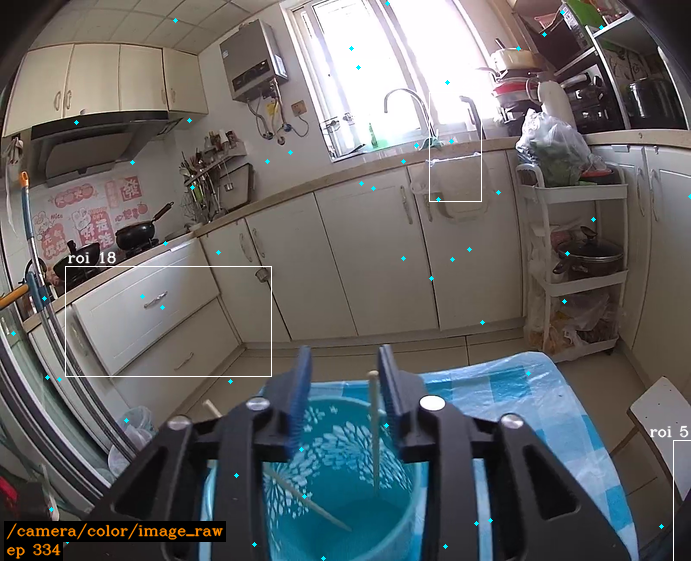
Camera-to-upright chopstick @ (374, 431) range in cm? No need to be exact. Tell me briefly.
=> 15 cm from the camera.
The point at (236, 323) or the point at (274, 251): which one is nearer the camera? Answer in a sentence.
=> The point at (274, 251) is closest.
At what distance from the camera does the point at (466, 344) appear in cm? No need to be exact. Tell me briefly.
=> 102 cm, roughly.
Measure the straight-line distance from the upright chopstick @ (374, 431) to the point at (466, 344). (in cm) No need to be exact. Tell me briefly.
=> About 101 cm apart.
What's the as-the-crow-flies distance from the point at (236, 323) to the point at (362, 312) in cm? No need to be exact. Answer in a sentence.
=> It comes to 76 cm.
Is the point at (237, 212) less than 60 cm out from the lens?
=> no
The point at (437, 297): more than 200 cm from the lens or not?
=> no
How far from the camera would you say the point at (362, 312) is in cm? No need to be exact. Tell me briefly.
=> Depth: 114 cm.
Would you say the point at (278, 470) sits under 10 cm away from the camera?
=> no
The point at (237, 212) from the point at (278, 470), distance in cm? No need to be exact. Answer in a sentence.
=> That's roughly 115 cm.
